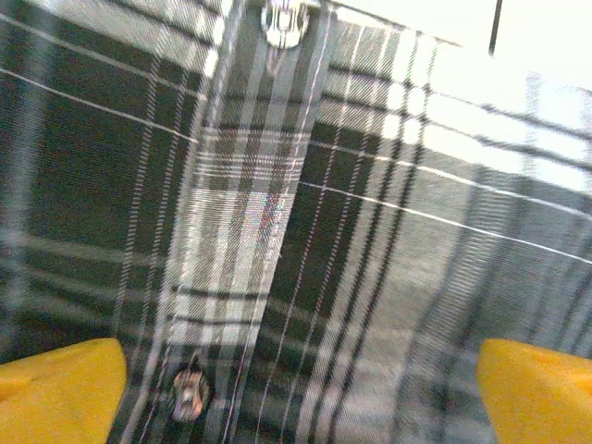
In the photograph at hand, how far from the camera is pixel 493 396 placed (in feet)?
0.29

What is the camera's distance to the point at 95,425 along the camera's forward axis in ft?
0.27

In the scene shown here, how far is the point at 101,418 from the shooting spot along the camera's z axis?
0.08 m

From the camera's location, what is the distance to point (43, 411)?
66mm

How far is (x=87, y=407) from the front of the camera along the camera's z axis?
79 mm

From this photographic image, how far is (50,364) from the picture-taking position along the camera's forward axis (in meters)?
0.08

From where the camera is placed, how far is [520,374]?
3.05 inches

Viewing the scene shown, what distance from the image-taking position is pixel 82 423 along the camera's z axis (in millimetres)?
77

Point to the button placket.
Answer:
(250, 232)
